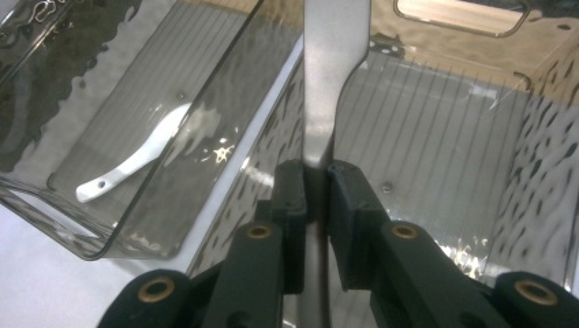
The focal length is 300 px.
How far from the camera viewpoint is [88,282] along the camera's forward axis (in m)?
0.23

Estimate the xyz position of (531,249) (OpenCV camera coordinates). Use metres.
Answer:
(0.124, 0.044, 0.150)

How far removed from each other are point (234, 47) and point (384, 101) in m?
0.12

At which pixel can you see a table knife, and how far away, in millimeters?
(325,103), 81 millimeters

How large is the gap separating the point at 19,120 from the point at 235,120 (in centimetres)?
17.0

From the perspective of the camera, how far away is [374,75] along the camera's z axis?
0.25 meters

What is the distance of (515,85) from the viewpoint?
0.751 feet

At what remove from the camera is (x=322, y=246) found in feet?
0.30

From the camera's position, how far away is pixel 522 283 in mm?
53

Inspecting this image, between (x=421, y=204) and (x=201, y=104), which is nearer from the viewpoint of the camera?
(x=201, y=104)

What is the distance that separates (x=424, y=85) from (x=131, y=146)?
256 millimetres

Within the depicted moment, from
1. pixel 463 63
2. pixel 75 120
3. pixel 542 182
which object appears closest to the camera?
pixel 542 182

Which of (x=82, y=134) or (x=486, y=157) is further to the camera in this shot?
(x=82, y=134)

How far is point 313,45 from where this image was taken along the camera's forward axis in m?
0.08

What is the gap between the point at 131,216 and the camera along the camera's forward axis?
0.16 meters

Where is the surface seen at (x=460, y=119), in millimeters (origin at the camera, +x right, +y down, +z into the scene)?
(132, -34, 226)

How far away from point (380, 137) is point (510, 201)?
0.309 feet

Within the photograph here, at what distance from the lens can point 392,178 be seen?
0.22 metres
